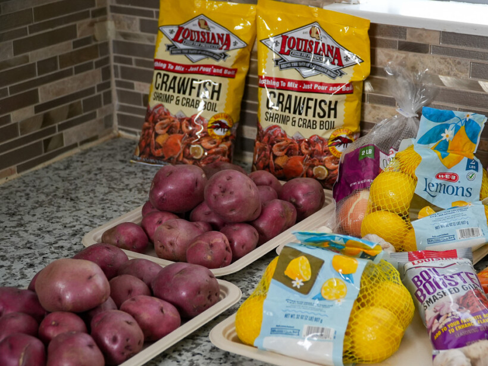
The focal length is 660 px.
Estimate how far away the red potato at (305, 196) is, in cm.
133.9
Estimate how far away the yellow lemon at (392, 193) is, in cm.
118.6
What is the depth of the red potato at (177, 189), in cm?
124.3
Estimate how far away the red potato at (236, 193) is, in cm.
118.5
